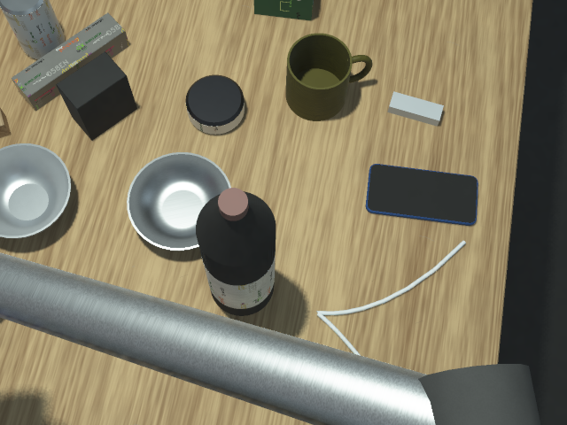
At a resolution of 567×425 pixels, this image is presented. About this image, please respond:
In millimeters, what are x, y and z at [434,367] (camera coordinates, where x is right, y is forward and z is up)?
(201, 1031, -206)

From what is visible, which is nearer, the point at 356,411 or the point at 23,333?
the point at 356,411

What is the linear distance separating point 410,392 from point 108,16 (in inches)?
36.09

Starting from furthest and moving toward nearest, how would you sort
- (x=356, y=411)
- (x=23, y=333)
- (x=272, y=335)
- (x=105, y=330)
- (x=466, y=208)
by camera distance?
(x=466, y=208) > (x=23, y=333) > (x=105, y=330) > (x=272, y=335) > (x=356, y=411)

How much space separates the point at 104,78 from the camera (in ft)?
3.491

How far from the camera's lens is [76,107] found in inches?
41.23

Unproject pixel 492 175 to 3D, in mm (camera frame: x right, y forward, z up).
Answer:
(304, 1131, 54)

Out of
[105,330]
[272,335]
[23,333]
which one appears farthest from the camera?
[23,333]

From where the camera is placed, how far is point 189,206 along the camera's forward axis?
43.30 inches

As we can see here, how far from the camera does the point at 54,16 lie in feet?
3.721

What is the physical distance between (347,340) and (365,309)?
50 millimetres

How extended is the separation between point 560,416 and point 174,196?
1244mm

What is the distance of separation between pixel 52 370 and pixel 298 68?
1.819 ft

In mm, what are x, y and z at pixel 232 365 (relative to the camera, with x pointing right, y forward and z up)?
(-29, 446, -88)

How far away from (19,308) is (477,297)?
2.300 ft

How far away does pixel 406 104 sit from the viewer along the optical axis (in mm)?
1150

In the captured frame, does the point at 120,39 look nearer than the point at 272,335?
No

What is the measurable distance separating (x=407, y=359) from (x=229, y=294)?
10.39 inches

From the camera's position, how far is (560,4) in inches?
90.67

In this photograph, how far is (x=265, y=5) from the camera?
119.7 cm

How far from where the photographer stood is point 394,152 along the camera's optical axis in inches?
44.92

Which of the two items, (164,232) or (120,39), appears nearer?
(164,232)

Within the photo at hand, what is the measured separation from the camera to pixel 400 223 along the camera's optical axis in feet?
3.614
